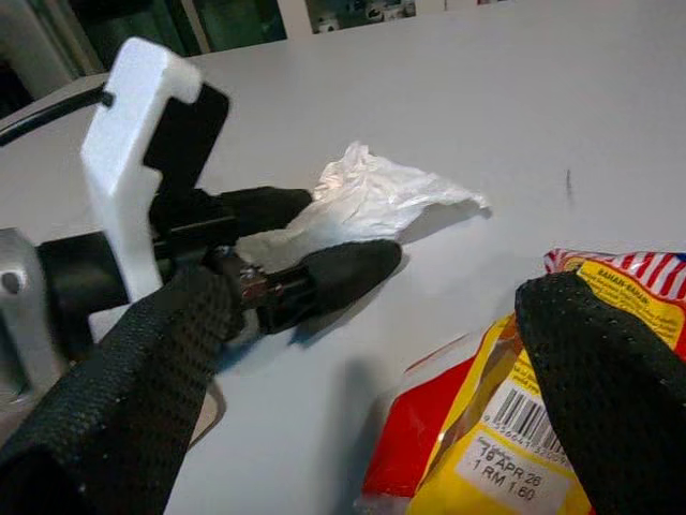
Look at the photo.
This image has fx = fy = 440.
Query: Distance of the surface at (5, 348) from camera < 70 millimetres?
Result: no
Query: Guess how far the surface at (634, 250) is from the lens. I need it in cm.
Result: 17.2
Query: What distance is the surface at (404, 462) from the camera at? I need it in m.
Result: 0.116
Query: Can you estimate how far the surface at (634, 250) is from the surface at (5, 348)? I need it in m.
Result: 0.225
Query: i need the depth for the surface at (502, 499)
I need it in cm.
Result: 10.2
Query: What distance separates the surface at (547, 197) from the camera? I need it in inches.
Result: 8.2
